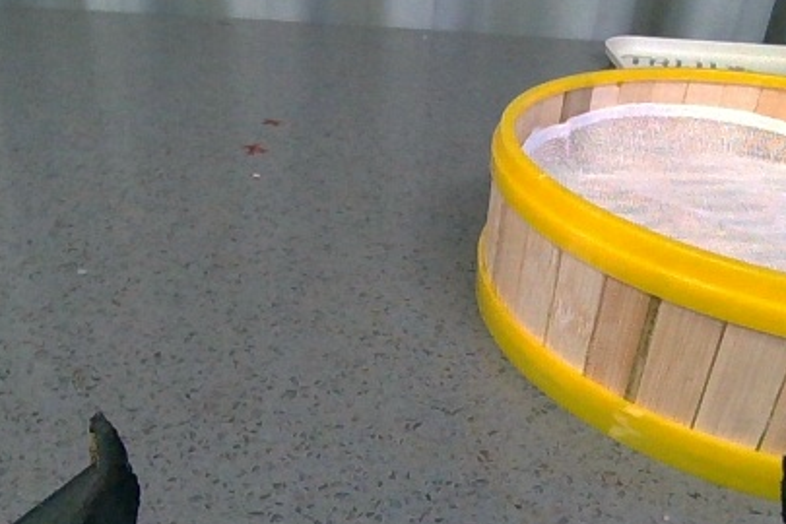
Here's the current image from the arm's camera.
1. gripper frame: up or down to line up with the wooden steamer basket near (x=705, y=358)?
down
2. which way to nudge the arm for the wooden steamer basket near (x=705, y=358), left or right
right
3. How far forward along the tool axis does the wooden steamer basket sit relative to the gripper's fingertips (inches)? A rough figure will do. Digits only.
4
